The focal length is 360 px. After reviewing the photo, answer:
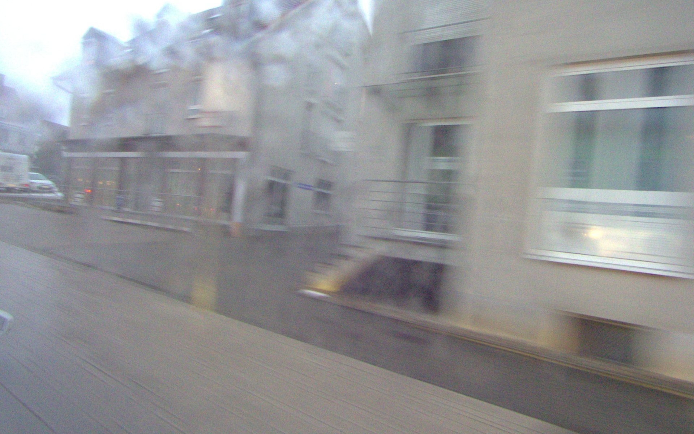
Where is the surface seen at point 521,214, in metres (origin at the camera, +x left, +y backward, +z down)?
(-2.34, -4.83, -0.16)

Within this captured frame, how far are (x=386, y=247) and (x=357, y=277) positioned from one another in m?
1.71

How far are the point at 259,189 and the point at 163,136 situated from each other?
5.55 metres

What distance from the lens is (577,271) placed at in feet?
14.8

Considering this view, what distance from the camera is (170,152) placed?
15.2m

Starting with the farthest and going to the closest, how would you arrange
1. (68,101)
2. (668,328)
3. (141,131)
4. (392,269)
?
(68,101) → (141,131) → (392,269) → (668,328)

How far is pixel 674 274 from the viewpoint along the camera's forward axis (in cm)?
403

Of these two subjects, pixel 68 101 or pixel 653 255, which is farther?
pixel 68 101

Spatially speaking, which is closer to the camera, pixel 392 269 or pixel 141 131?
pixel 392 269

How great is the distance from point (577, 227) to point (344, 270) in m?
3.64

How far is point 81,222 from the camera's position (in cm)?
1378

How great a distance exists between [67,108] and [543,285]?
79.1ft

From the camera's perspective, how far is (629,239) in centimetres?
432

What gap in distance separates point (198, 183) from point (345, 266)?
1023cm

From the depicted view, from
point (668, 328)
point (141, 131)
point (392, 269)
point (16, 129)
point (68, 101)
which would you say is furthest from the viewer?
point (16, 129)

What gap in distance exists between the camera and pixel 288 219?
15.7m

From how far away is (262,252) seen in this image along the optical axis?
1004cm

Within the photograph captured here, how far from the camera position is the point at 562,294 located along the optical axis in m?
4.55

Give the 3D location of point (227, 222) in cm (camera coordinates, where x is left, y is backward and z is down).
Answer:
(465, -1367, -15)

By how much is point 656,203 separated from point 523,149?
1.59 metres

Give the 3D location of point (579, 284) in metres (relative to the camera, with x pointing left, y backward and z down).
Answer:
(-2.90, -4.47, 0.70)

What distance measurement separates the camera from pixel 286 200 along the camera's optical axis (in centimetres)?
1577

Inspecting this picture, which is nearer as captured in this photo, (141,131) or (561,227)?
(561,227)
